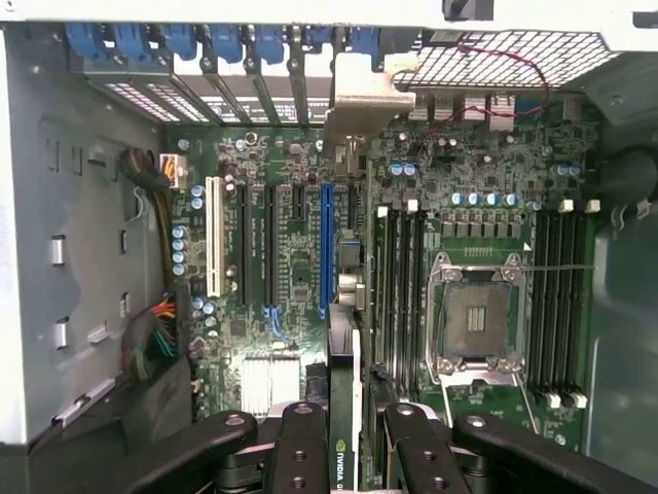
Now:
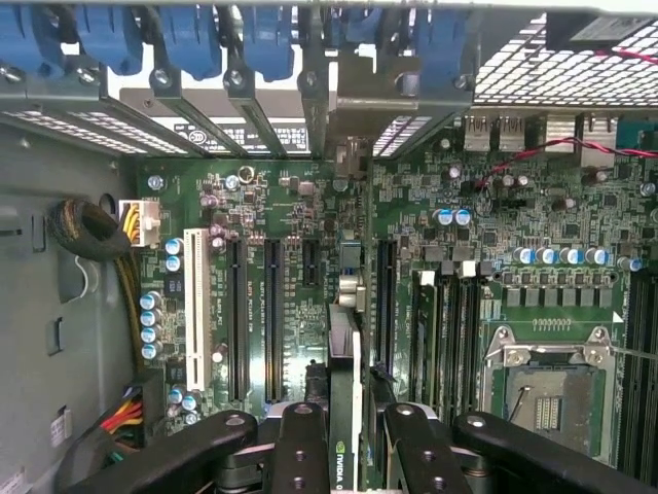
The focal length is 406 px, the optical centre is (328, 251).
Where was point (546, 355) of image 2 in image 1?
[474, 273]
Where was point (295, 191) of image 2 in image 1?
[287, 151]
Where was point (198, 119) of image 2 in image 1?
[225, 93]
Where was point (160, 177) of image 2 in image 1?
[187, 140]
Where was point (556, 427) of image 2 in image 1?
[482, 329]
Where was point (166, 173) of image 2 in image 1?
[191, 137]
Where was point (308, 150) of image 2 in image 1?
[297, 121]
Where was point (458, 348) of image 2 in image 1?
[407, 268]
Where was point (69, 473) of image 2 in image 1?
[132, 335]
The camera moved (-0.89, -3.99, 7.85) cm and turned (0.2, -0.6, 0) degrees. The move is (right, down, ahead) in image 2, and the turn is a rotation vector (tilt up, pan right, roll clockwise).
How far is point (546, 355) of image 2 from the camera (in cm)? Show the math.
In image 1: (474, 273)
Lens distortion: small
With the camera's turn undone = (474, 273) rotated by (-0.2, 0.6, 0) degrees = (479, 275)
Shift in y = 275 − 355 = -80 px
Pixels from centre = 275 − 251 = 24 px
Depth = (focal length × move down − pixels from centre × move ahead) ÷ shift = (406 × (-3.99) − 24 × 7.85) ÷ (-80) = (-1619.94 − 188.4) ÷ (-80) = -1808.34 ÷ (-80) = 22.6 cm
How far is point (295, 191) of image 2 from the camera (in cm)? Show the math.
In image 1: (287, 151)
Lens distortion: small
With the camera's turn undone = (287, 151) rotated by (-0.2, 0.6, 0) degrees = (291, 153)
Shift in y = 153 − 191 = -38 px
Pixels from centre = 153 − 251 = -98 px
Depth = (focal length × move down − pixels from centre × move ahead) ÷ shift = (406 × (-3.99) − (-98) × 7.85) ÷ (-38) = (-1619.94 − (-769.3)) ÷ (-38) = -850.64 ÷ (-38) = 22.4 cm
